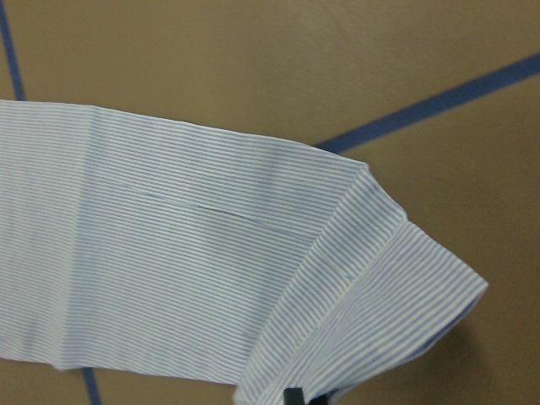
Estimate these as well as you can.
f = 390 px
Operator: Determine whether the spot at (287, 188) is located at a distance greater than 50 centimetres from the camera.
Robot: No.
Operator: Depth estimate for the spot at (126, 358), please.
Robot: About 26.6 centimetres.
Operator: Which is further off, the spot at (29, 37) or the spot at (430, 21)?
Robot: The spot at (29, 37).
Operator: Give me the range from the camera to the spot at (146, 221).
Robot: About 26.4 centimetres.
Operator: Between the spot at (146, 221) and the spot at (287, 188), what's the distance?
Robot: About 10.1 centimetres.
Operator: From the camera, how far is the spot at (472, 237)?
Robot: About 20.2 centimetres.
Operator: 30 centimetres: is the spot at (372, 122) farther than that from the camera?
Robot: No.
